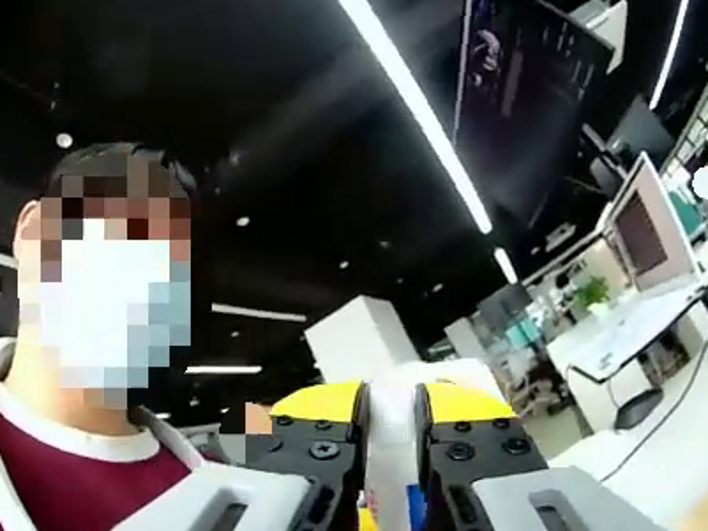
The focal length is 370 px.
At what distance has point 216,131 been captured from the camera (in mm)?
2575

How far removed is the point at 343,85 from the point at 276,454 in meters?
2.853

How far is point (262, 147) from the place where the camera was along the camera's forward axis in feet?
9.313

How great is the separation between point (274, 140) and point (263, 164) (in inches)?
10.30

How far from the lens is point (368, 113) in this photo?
2.855 m

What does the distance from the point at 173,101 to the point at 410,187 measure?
248.9 centimetres

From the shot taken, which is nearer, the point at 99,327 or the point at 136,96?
the point at 99,327

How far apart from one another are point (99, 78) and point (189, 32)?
0.687 meters

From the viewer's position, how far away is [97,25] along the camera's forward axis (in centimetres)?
147.6

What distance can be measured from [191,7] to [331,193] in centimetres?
217.1

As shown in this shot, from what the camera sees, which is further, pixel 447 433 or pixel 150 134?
pixel 150 134

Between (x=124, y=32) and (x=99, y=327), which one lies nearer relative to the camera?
(x=99, y=327)

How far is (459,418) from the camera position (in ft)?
0.304

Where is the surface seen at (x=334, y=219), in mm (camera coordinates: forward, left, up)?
(3884, 206, 477)

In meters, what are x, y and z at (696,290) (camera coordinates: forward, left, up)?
(0.492, -0.649, -0.077)

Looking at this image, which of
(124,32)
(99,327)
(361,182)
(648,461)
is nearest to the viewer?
(99,327)

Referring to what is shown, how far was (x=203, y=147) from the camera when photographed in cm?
264.4

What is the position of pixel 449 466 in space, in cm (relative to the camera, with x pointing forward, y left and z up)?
(7.3, -2.0, -4.6)

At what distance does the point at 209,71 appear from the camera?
2.135 m

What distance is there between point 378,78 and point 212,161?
1.481 meters

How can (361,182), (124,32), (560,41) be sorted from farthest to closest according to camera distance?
1. (361,182)
2. (124,32)
3. (560,41)

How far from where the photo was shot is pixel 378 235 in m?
4.353

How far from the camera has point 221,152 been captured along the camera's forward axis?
275.1 centimetres
